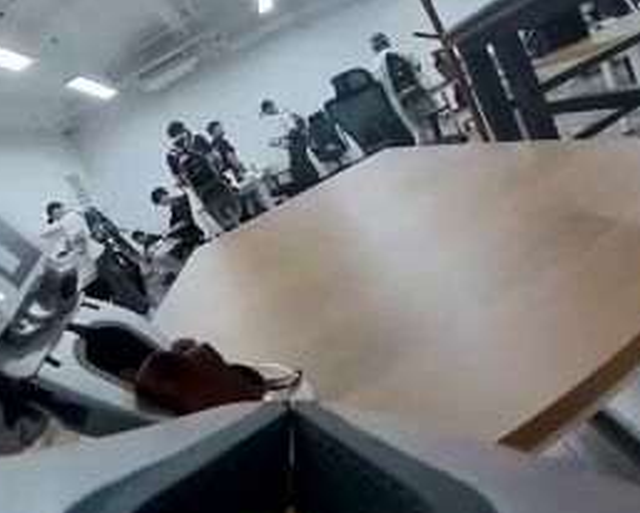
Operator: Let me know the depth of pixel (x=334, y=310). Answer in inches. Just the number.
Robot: 16.2
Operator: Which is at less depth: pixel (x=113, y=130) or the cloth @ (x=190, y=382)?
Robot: cloth @ (x=190, y=382)
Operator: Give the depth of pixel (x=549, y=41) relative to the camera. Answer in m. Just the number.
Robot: 1.658
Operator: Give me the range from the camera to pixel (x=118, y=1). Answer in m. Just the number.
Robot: 3.158
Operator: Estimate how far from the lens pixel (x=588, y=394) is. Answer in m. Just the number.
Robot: 0.188
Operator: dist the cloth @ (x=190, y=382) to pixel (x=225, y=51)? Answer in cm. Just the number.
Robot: 523.0
